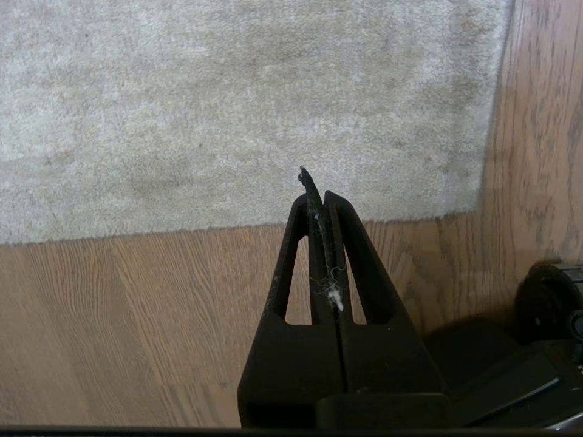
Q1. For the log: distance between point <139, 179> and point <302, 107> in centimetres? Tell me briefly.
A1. Straight line: 21.5 cm.

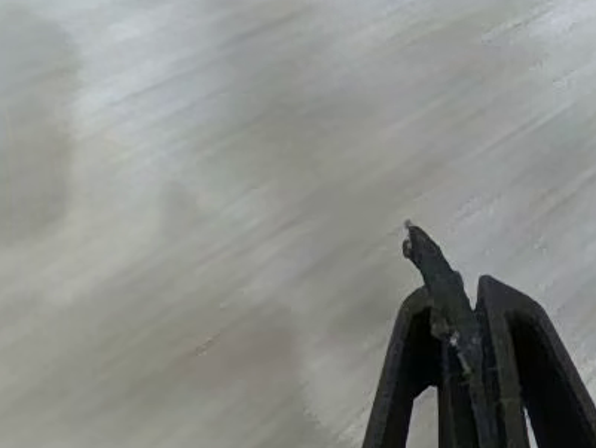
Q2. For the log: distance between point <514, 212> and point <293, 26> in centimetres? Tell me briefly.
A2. Straight line: 7.4 cm.

